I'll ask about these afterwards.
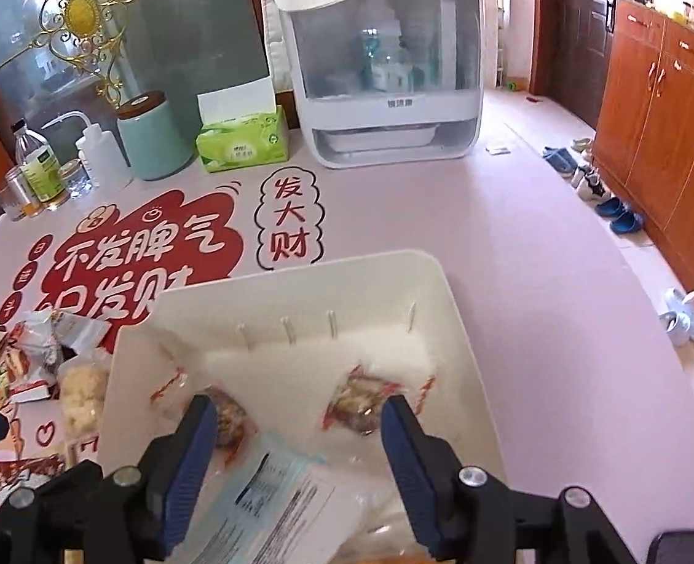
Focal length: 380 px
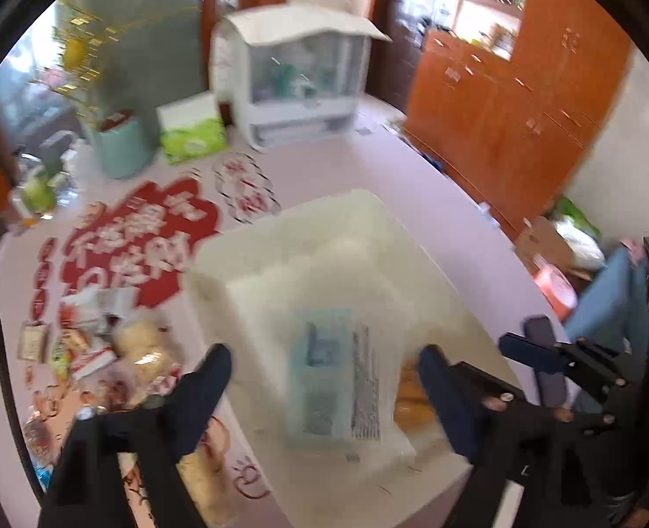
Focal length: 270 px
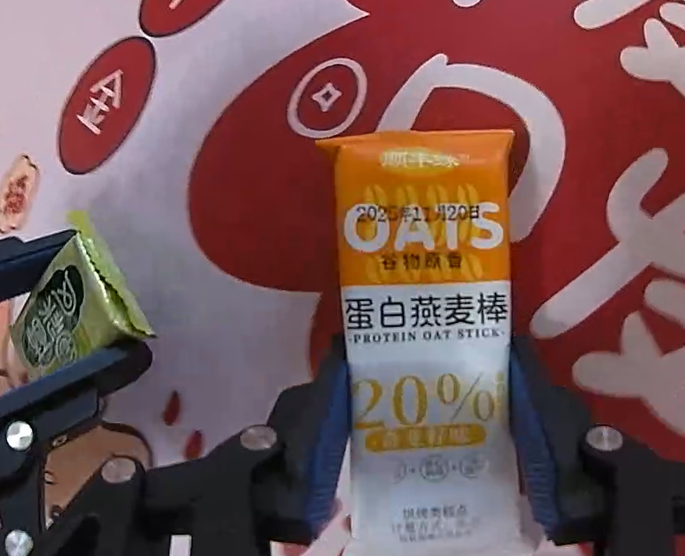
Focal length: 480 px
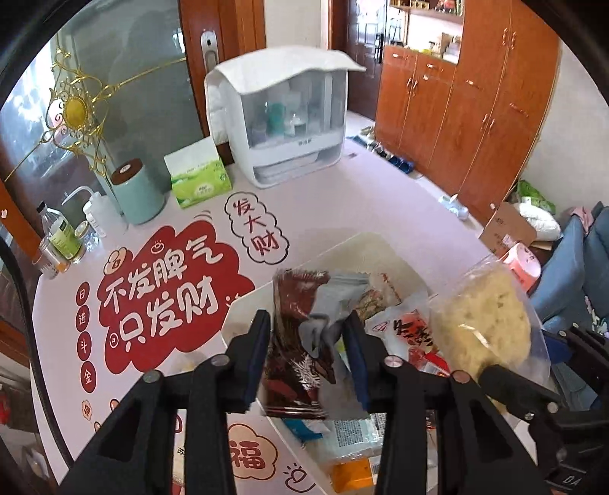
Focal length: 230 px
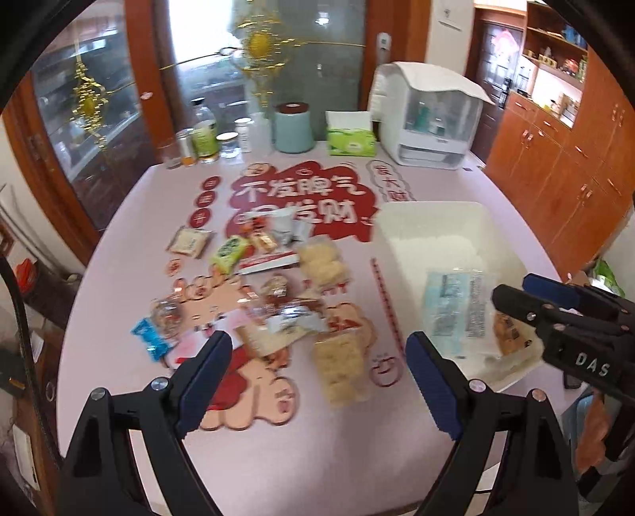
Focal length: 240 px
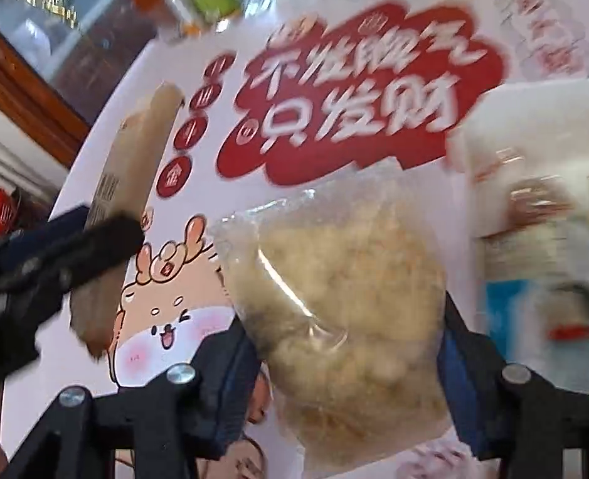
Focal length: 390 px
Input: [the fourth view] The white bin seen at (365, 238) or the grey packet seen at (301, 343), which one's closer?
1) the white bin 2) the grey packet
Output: 2
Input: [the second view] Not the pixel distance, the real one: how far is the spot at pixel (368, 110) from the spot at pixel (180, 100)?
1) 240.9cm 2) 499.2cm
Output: 1
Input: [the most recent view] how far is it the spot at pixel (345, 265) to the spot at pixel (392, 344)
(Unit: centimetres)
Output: 2.6cm
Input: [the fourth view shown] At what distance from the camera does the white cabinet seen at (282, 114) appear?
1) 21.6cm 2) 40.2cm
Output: 2
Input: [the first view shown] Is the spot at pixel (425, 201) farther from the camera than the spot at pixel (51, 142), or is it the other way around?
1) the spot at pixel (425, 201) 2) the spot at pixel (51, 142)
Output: 2
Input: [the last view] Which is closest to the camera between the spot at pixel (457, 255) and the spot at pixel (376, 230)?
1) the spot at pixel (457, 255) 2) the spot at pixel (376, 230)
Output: 2
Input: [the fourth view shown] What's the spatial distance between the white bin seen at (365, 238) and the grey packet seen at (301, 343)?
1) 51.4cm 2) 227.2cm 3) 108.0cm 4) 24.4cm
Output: 4
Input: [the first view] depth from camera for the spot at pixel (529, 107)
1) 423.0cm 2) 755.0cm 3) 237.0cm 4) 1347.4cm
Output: 3
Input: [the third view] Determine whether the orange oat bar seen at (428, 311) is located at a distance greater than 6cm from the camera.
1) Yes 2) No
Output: 1
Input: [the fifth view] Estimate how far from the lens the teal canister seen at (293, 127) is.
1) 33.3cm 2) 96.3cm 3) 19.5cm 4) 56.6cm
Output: 4
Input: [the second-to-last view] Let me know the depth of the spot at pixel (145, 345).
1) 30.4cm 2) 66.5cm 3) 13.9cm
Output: 1
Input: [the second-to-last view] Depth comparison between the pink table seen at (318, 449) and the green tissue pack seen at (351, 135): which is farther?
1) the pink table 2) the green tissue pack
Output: 2
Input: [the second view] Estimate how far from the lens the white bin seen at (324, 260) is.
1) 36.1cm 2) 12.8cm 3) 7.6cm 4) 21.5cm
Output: 1
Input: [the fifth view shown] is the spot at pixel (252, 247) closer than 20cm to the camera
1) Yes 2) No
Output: 2
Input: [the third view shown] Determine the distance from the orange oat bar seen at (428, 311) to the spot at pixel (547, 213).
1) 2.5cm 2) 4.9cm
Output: 2
